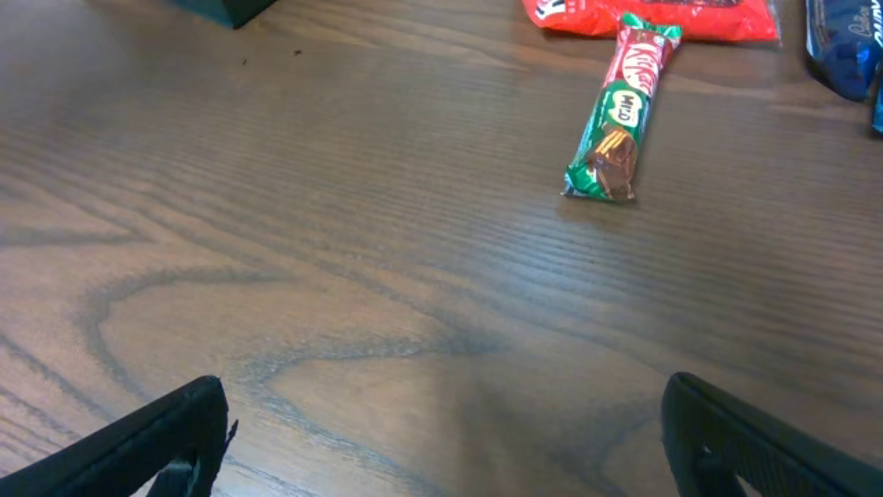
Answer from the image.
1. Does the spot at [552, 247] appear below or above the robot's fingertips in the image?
The spot at [552, 247] appears above the robot's fingertips in the image.
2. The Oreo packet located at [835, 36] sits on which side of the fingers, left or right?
To center on the Oreo packet located at [835, 36], the arm must translate right.
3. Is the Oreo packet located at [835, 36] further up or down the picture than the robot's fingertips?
The Oreo packet located at [835, 36] is further up in the picture.
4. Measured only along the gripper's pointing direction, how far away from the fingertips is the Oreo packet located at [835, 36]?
For the fingertips to be even with the Oreo packet located at [835, 36], the arm must advance 0.200 m.
